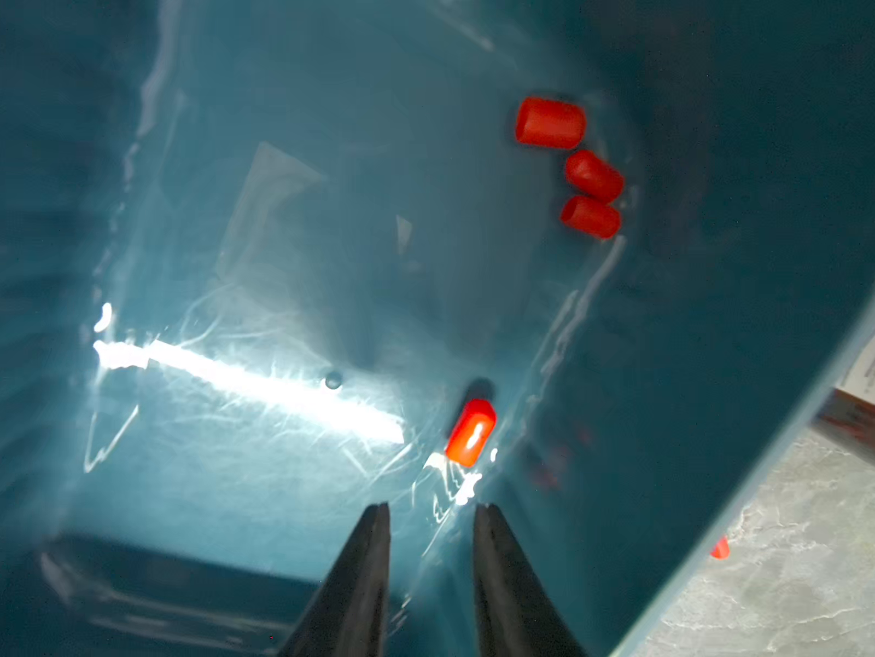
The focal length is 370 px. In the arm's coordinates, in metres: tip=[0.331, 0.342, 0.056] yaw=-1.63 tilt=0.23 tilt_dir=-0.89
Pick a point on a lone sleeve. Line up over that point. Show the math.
Lone sleeve: at (471, 432)
Where the gripper would land: (411, 431)
Offset right in the picture ≈ 0.021 m
Offset up in the picture ≈ 0.002 m
Picture right, in the arm's axes = (cos(yaw), sin(yaw)) = (cos(-1.63), sin(-1.63)) = (-0.059, -0.998)
Picture up, in the arm's axes = (-sin(yaw), cos(yaw)) = (0.998, -0.059)
Move = offset right * picture right + offset up * picture up = 0.021 * (-0.059, -0.998) + 0.002 * (0.998, -0.059) = (0.001, -0.021) m
New position = tip + move = (0.331, 0.342) + (0.001, -0.021) = (0.332, 0.321) m
Distance to move = sqrt(0.001^2 + (-0.021)^2) = 0.021 m
Lined up already (within 0.02 m)? 0.021 >= 0.02, so no
